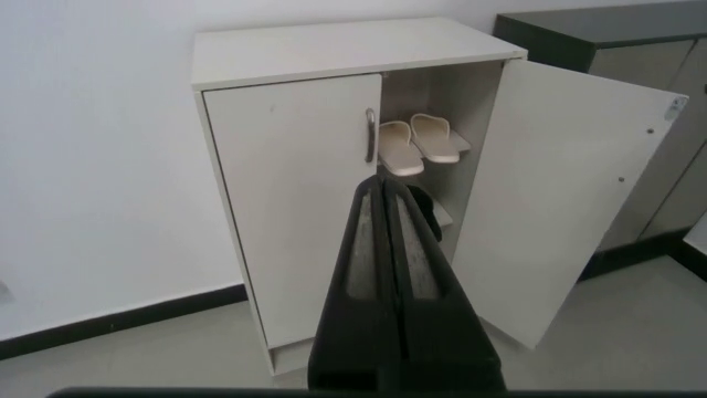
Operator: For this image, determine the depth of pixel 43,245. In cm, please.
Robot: About 89.9 cm
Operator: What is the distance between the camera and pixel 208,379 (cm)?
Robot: About 99.1 cm
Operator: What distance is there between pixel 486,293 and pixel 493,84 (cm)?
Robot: About 53.9 cm
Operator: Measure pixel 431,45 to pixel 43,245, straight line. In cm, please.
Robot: About 103.0 cm
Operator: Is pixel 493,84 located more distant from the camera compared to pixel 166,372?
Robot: No
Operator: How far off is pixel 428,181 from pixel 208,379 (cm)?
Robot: About 83.9 cm
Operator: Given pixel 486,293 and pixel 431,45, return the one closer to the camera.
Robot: Pixel 431,45
